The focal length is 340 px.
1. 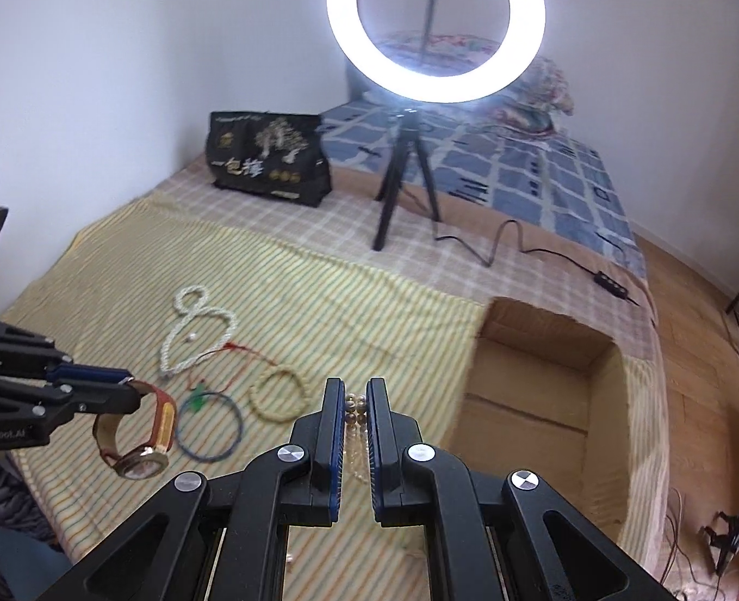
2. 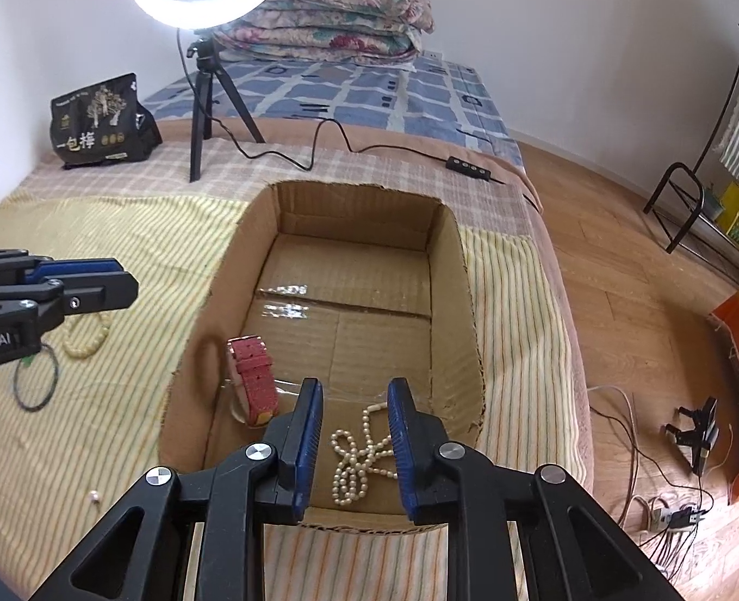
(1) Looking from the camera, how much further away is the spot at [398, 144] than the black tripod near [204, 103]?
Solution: That's about 0.139 meters.
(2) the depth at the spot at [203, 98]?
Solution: Close to 0.347 meters.
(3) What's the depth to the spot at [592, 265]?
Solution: Its depth is about 0.916 meters.
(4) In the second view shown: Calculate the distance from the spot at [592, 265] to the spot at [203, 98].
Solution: Somewhere around 1.118 meters.
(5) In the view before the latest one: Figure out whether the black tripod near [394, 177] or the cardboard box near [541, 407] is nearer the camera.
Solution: The cardboard box is closer.
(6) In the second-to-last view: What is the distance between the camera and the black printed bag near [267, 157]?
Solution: The camera is 0.504 meters from the black printed bag near [267, 157].
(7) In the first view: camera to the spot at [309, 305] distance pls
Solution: About 0.384 meters from the camera.
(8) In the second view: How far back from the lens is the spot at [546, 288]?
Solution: 0.322 meters, roughly.
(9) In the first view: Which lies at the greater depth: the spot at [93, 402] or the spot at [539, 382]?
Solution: Farther: the spot at [539, 382]
